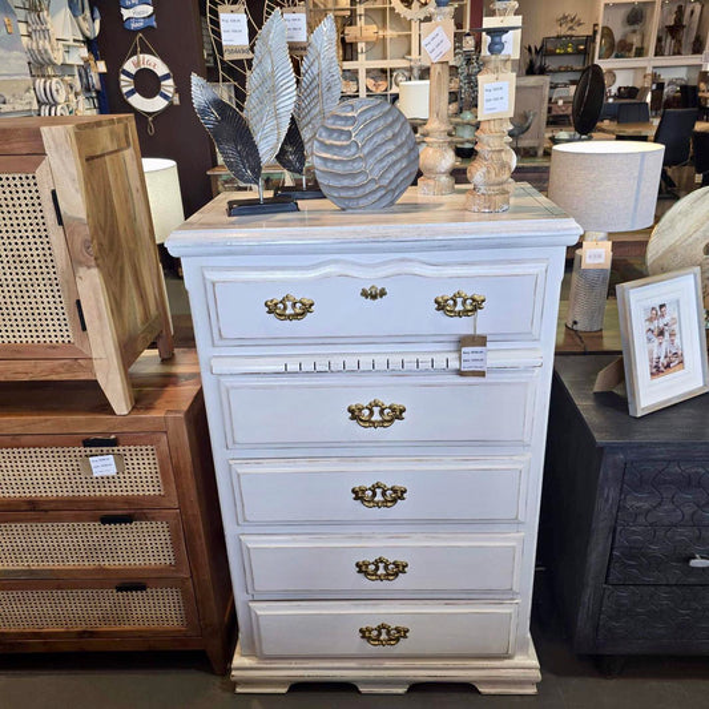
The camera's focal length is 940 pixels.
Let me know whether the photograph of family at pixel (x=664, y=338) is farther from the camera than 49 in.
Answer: yes
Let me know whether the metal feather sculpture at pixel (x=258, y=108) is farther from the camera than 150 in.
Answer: no
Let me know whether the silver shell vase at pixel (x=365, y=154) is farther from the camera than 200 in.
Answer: no
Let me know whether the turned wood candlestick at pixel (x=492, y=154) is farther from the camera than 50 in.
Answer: yes
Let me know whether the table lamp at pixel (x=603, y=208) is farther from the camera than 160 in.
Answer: no
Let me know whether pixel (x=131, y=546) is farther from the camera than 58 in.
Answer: yes
